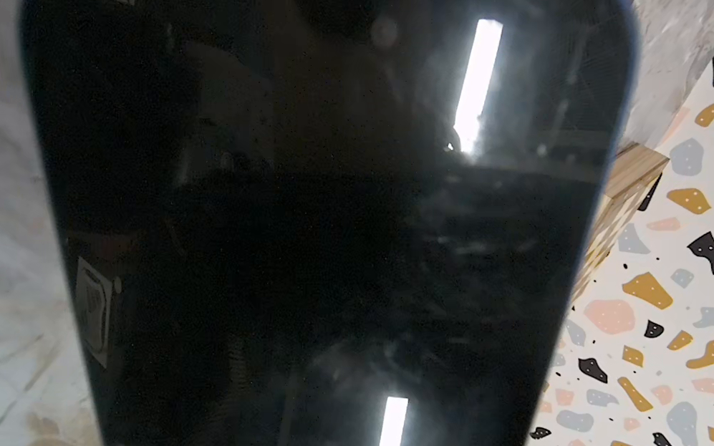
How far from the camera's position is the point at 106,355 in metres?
0.07

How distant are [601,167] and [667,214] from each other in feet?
2.10

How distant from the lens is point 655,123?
1.595 ft

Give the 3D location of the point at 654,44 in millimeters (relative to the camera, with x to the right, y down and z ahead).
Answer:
(199, -113, 350)

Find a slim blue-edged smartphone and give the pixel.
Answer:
(324, 227)

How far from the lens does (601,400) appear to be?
74.2 centimetres

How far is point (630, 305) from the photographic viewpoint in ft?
2.20

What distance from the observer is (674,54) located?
1.311ft

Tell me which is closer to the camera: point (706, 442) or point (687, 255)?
point (687, 255)

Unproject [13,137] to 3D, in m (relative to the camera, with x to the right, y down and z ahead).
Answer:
(-0.072, -0.017, 0.095)

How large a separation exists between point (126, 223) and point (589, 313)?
2.465 feet

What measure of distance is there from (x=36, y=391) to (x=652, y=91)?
0.46 m

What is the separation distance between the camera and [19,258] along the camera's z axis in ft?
0.36

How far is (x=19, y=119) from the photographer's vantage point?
0.09 metres

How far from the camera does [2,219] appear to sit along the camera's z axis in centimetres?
10.1

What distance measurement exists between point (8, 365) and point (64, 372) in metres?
0.02
